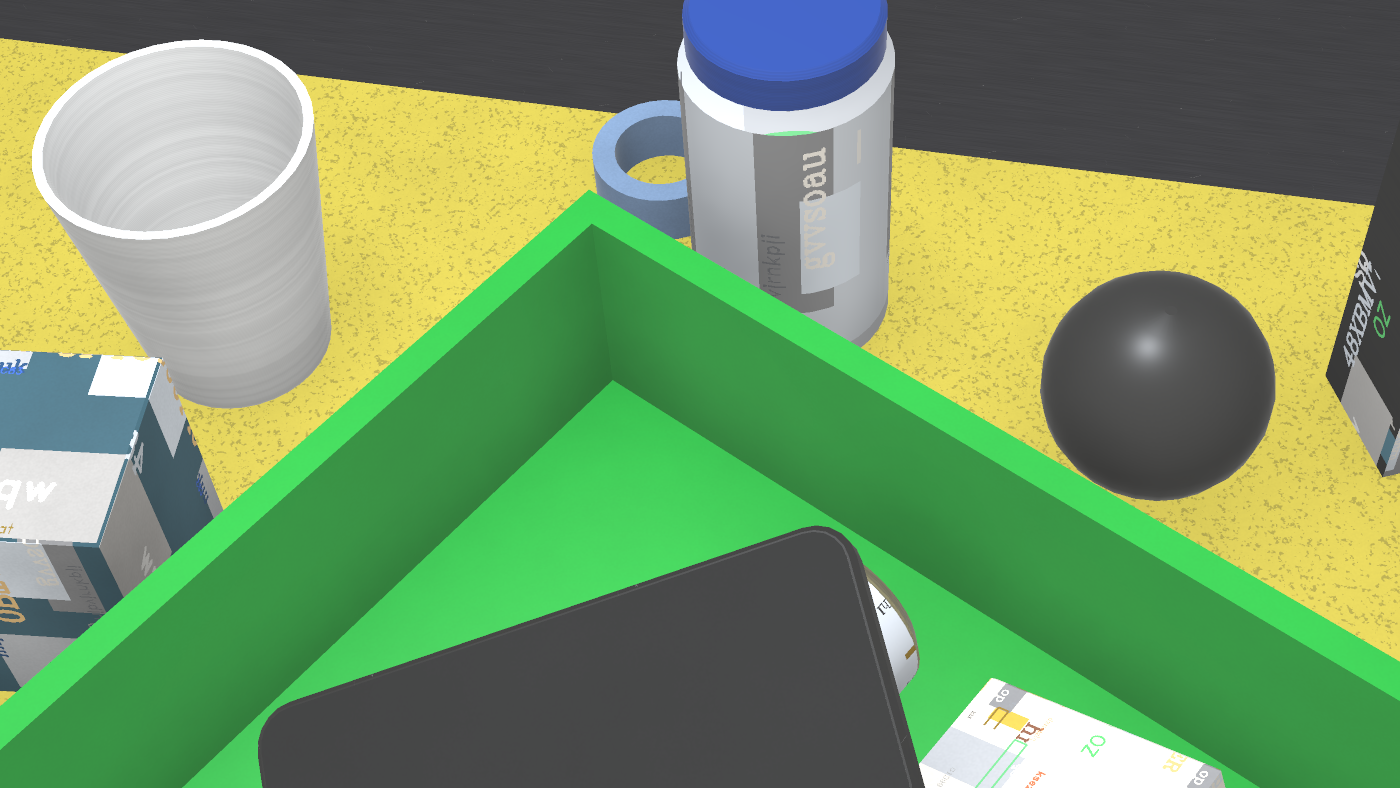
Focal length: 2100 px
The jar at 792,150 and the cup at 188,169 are 20.5 cm apart.
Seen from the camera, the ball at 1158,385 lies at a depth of 57.7 cm.
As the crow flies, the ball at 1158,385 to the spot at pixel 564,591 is 17.9 cm.
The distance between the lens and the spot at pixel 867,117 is 58.2 cm.
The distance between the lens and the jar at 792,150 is 57.9 cm.
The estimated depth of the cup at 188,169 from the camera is 66.3 cm.
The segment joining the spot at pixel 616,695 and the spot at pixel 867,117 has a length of 18.8 cm.
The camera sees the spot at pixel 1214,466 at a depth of 58.8 cm.
